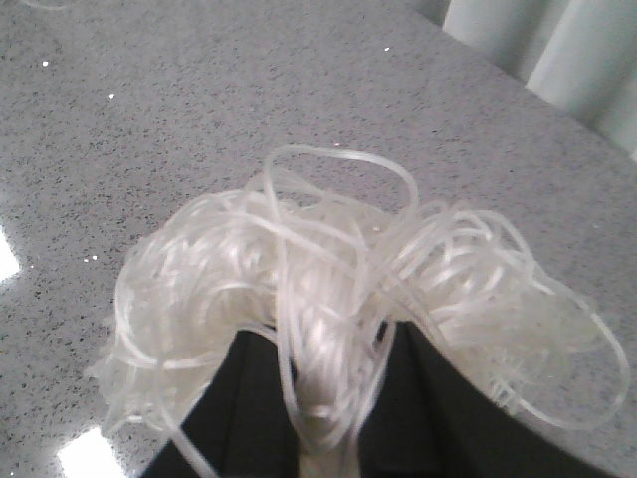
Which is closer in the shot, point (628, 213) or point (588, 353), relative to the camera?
point (588, 353)

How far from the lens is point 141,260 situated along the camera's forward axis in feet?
0.509

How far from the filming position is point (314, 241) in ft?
0.394

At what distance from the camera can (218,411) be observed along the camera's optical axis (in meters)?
0.079

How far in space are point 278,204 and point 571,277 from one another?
1.139ft

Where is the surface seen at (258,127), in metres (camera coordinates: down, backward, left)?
(-0.096, -0.474, 0.055)

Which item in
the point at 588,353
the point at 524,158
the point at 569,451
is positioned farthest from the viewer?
the point at 524,158

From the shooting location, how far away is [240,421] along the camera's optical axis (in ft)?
0.251

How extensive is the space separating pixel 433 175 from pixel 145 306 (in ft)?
1.162

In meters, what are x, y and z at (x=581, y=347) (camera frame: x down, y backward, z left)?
(0.087, -0.362, -0.195)

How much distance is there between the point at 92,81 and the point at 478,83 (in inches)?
15.87

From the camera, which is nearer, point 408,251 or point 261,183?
point 408,251

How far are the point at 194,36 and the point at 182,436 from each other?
55.0cm

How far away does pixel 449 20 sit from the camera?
0.579 m

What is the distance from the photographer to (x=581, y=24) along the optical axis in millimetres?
458

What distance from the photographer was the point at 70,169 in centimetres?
43.3

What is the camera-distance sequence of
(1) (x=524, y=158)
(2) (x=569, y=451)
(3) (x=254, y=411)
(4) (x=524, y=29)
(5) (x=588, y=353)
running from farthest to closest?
(4) (x=524, y=29) > (1) (x=524, y=158) > (5) (x=588, y=353) > (2) (x=569, y=451) > (3) (x=254, y=411)

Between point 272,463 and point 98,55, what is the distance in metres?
0.552

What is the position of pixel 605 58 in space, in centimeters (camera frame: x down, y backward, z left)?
(-16.1, -47.2, -27.7)

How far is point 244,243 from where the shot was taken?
128 mm

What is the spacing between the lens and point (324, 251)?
0.383ft

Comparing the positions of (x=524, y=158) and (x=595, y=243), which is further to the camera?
(x=524, y=158)

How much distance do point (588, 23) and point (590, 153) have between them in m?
0.120
